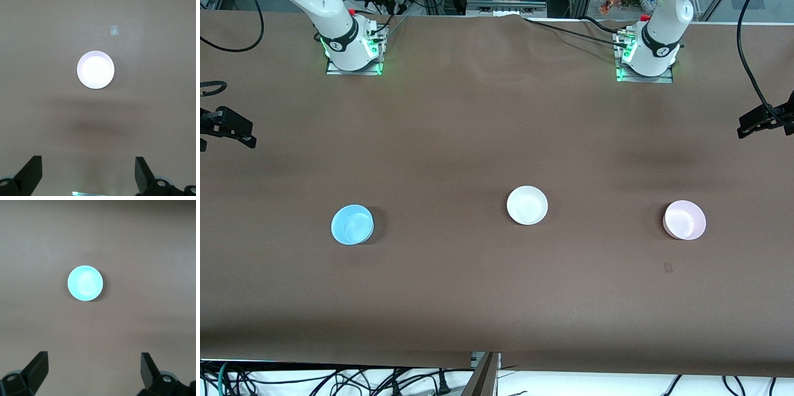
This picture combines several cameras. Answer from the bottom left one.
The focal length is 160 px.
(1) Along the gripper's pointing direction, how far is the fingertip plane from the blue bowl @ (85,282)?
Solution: 424 mm
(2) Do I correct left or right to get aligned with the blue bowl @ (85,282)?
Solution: left
